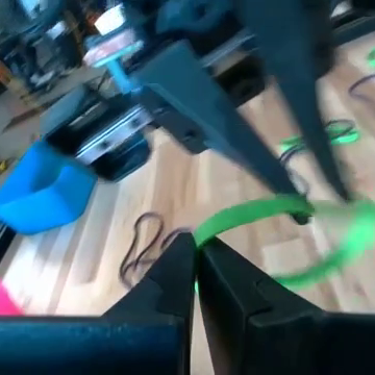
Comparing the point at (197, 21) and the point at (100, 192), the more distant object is the point at (100, 192).
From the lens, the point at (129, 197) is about 17.9 inches away.
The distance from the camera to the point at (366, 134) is 14.0 inches.
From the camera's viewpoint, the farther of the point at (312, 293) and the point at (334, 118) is the point at (334, 118).
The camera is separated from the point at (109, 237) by 15.9 inches.
